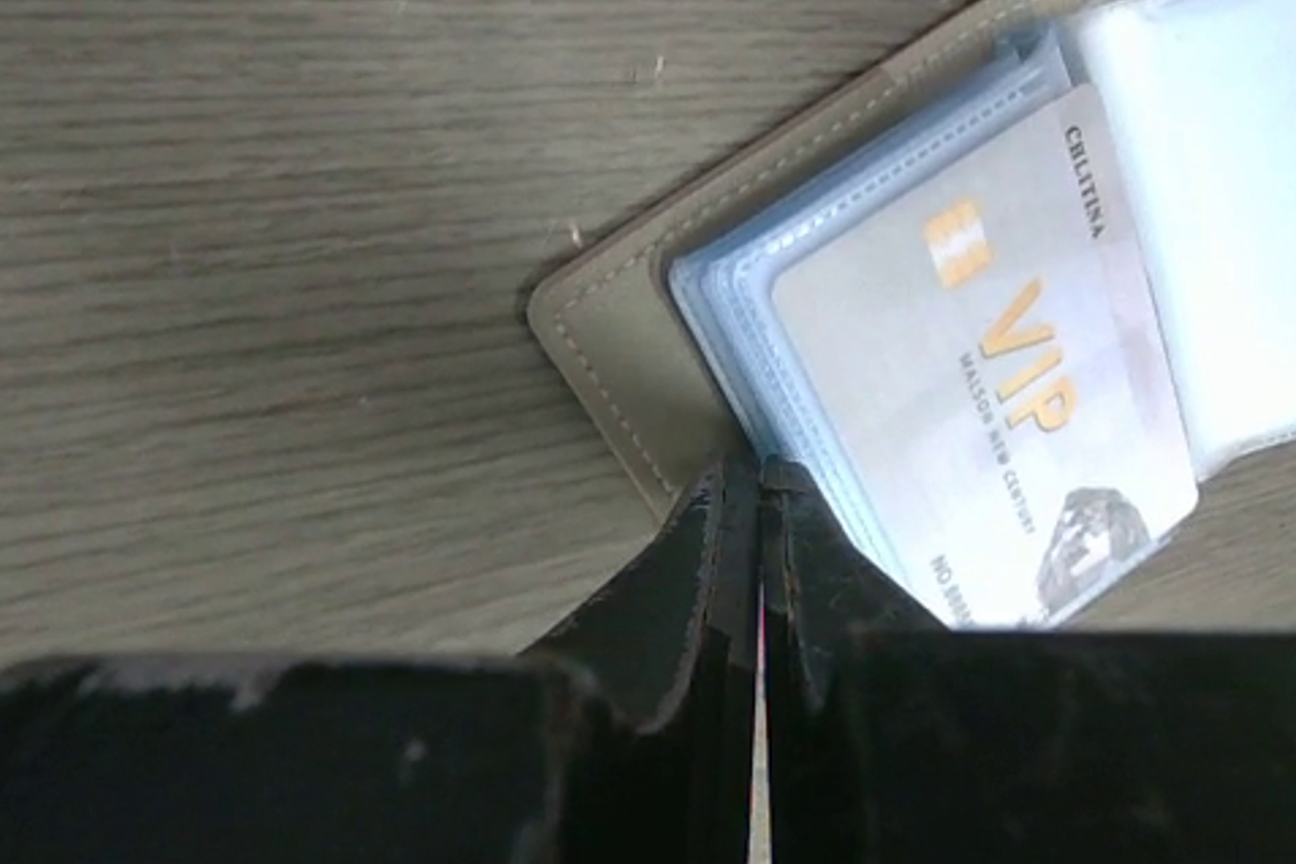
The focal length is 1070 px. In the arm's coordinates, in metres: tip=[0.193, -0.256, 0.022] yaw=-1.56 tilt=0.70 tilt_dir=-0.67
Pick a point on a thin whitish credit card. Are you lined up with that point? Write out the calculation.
Thin whitish credit card: at (974, 332)
Spot straight below the gripper: (725, 458)
Offset right in the picture ≈ 0.031 m
Offset up in the picture ≈ 0.020 m
Picture right, in the arm's axes = (cos(yaw), sin(yaw)) = (cos(-1.56), sin(-1.56)) = (0.011, -1.000)
Picture up, in the arm's axes = (-sin(yaw), cos(yaw)) = (1.000, 0.011)
Move = offset right · picture right + offset up · picture up = 0.031 · (0.011, -1.000) + 0.020 · (1.000, 0.011) = (0.020, -0.031) m
Goal = tip + move = (0.193, -0.256) + (0.020, -0.031) = (0.213, -0.287) m
Length of the move = √(0.020² + (-0.031)²) = 0.037 m
Lined up (within 0.02 m)? 0.037 ≥ 0.02, so no
